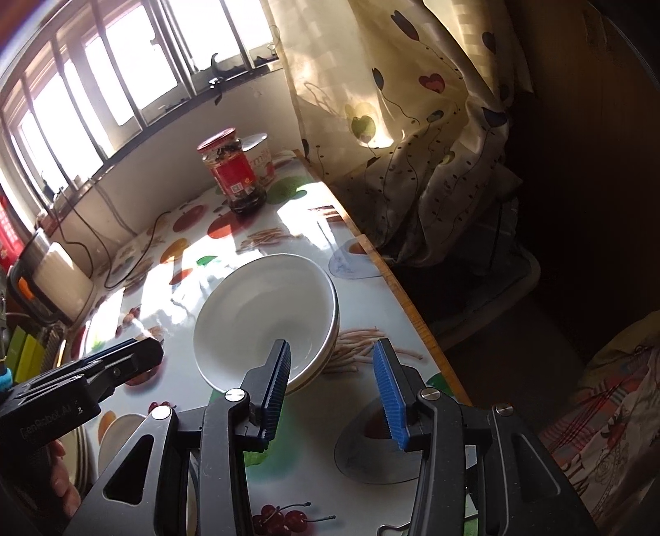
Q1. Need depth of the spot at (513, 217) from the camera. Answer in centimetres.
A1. approximately 47.1 centimetres

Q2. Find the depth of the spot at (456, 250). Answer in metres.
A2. approximately 0.513 metres

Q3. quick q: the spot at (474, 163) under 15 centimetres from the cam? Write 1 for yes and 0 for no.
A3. 0

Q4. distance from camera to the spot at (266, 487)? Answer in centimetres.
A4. approximately 13.7 centimetres

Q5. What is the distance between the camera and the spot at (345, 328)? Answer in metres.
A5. approximately 0.207 metres

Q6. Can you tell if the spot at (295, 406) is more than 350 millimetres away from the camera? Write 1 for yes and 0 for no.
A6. 0

